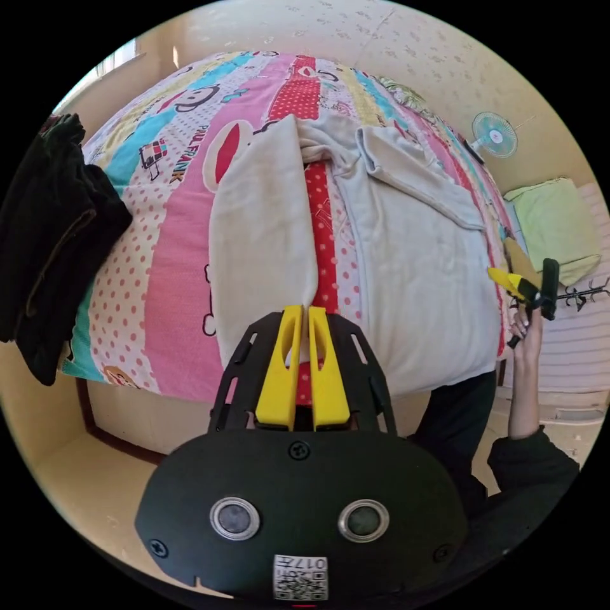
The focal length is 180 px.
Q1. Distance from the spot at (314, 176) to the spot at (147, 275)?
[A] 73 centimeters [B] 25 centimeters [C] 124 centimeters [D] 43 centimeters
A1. B

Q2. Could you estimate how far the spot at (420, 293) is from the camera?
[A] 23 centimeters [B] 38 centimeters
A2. A

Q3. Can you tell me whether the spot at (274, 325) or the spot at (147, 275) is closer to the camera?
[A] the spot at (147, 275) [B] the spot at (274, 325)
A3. B

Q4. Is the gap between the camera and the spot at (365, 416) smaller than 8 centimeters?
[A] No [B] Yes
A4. B

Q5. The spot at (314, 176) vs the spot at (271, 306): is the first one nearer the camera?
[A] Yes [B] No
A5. B

